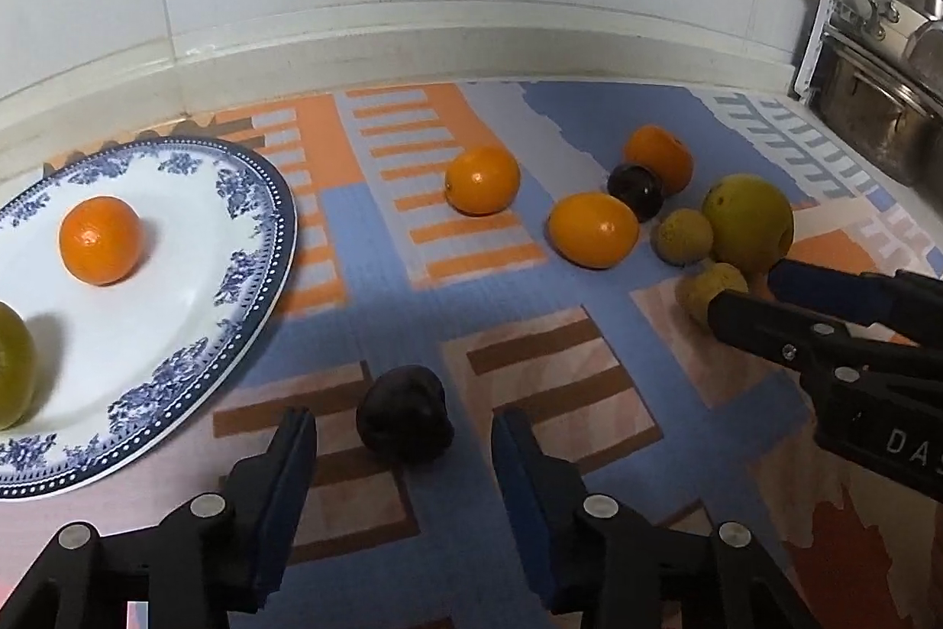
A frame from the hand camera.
I want to know how far the dark fruit seen at <402, 412> is from the camera. [m] Digits only.
0.122
From this photo, how wide is the dark fruit seen at <402, 412>? [m] Digits only.
0.025
For this image, determine the depth of the plate. [m] Digits only.
0.154
What's the range from the camera to the green fruit seen at <750, 215>? [m] Digits only.
0.164
